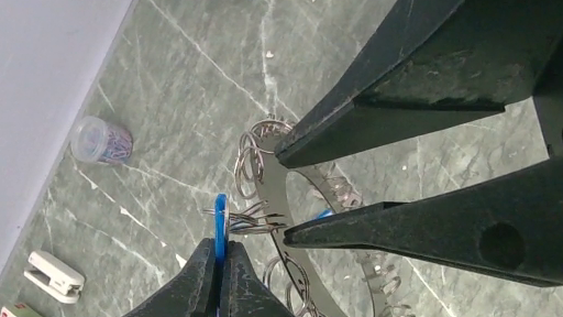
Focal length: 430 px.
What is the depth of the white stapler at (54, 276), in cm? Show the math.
Real size ~ 4.4 cm
Opposite edges: (45, 290), (63, 263)
Size in the image = sqrt((63 - 45)**2 + (290 - 263)**2) = 32 px
Distance from the camera = focal length * real size / size in the image = 430 * 4.4 / 32 = 59.1 cm
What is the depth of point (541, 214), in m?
0.067
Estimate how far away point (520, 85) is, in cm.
11.2
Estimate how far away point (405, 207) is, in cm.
9.7
